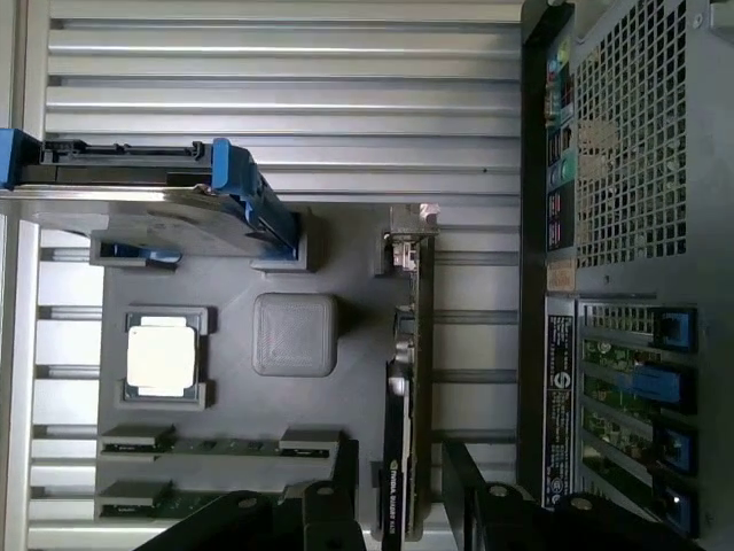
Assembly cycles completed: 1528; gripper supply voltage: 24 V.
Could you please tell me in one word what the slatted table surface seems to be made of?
Metal
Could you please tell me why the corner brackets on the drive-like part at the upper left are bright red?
The brackets on that part are actually blue, not red.
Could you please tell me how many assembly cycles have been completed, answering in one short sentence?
1528 assembly cycles have been completed.
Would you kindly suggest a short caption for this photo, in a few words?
Computer parts beside a PC case
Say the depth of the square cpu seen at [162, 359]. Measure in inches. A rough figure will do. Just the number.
11
